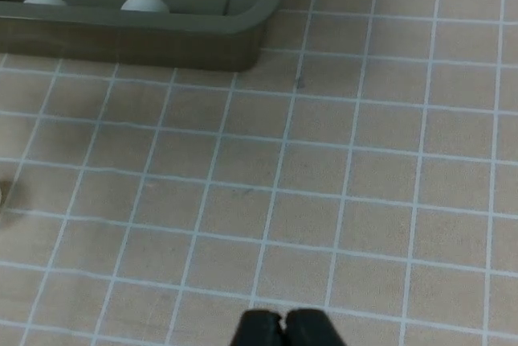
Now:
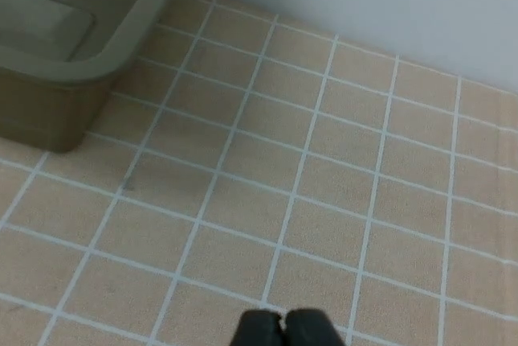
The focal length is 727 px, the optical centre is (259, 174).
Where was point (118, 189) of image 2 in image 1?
[293, 89]
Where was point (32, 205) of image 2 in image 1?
[236, 116]
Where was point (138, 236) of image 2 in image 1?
[317, 122]
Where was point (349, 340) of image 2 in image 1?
[493, 168]
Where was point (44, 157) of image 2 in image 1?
[234, 77]
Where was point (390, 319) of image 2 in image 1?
out of view
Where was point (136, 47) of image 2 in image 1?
out of view
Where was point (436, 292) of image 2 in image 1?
out of view
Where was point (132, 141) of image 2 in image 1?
[295, 47]
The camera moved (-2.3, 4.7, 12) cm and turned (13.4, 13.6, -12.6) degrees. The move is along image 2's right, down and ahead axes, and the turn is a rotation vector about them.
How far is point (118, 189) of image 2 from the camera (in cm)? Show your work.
Same point in image 1: (293, 89)
Lens distortion: small
With the camera's turn undone = (293, 89) rotated by (-13.4, -13.6, 12.6) degrees = (118, 250)
Disparity in y = 250 − 189 = 61 px
Pixels from centre = 250 − 174 = 76 px
Depth = (focal length × move down − pixels from centre × move ahead) ÷ disparity = (727 × 4.7 − 76 × 12) ÷ 61 = (3416.9 − 912) ÷ 61 = 2504.9 ÷ 61 = 41.1 cm
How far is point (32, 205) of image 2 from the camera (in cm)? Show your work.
Same point in image 1: (236, 116)
Lens distortion: small
With the camera's turn undone = (236, 116) rotated by (-13.4, -13.6, 12.6) degrees = (53, 264)
Disparity in y = 264 − 205 = 59 px
Pixels from centre = 264 − 174 = 90 px
Depth = (focal length × move down − pixels from centre × move ahead) ÷ disparity = (727 × 4.7 − 90 × 12) ÷ 59 = (3416.9 − 1080) ÷ 59 = 2336.9 ÷ 59 = 39.6 cm
